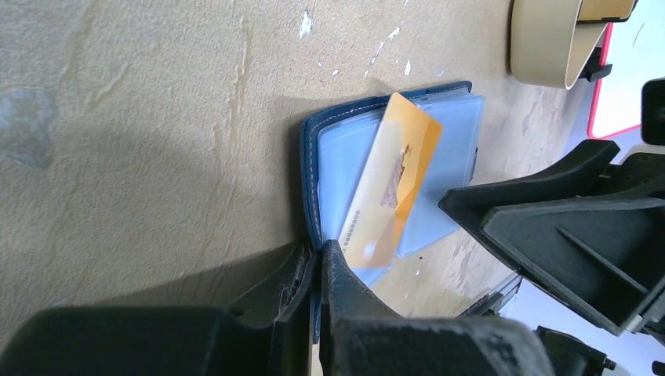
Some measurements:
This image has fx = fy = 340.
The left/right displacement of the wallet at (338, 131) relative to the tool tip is 0.008m to the right.
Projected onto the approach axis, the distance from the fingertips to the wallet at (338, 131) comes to 0.023m.
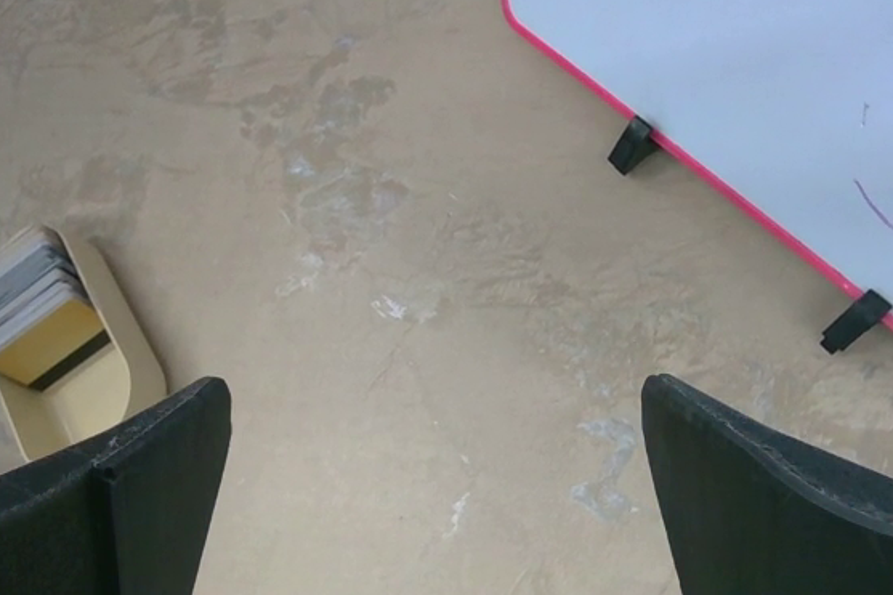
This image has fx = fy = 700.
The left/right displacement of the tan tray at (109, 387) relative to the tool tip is 0.241m to the left.
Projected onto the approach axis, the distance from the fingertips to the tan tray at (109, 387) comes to 0.196m.
